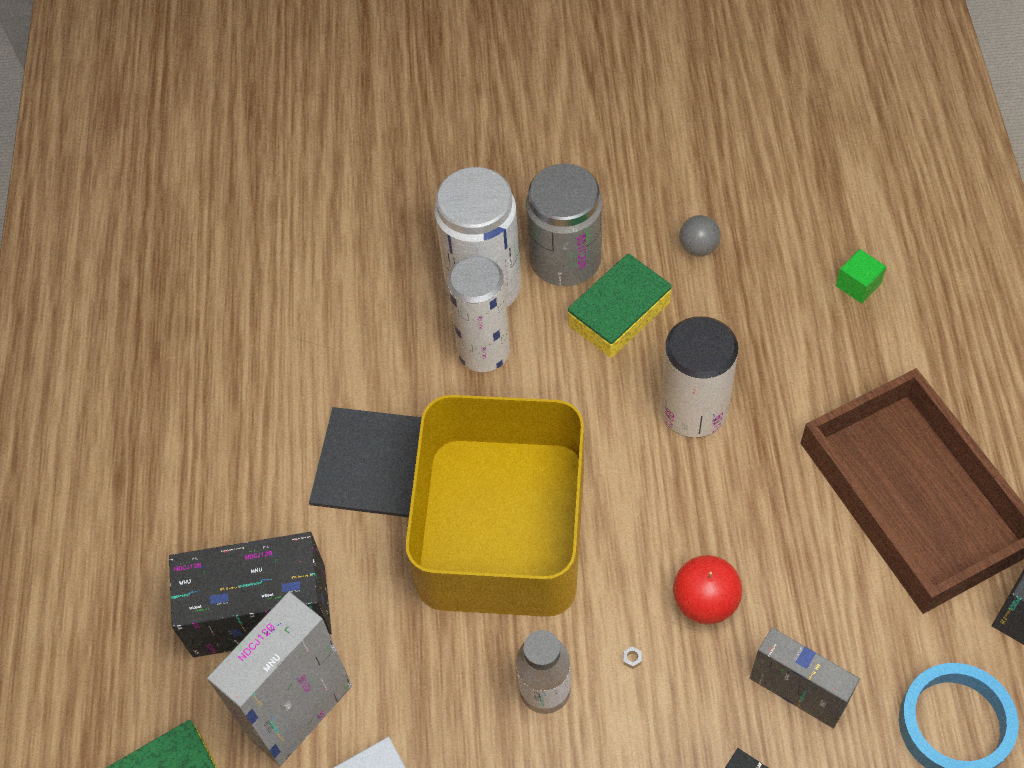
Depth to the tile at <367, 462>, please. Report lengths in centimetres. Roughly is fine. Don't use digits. One hundred thirty-nine centimetres
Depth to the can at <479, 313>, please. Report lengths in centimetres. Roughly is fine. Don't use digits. One hundred thirty-five centimetres
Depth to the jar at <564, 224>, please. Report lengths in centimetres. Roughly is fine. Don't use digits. One hundred forty centimetres
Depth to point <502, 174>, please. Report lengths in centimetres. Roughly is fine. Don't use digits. One hundred fifty-seven centimetres
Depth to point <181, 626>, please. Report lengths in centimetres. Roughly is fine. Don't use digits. One hundred twenty-four centimetres
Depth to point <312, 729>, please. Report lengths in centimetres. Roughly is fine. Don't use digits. One hundred twenty-six centimetres
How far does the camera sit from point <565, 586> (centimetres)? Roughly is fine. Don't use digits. One hundred twenty-six centimetres
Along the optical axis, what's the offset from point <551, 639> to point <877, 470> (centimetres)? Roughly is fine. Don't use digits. Eighteen centimetres
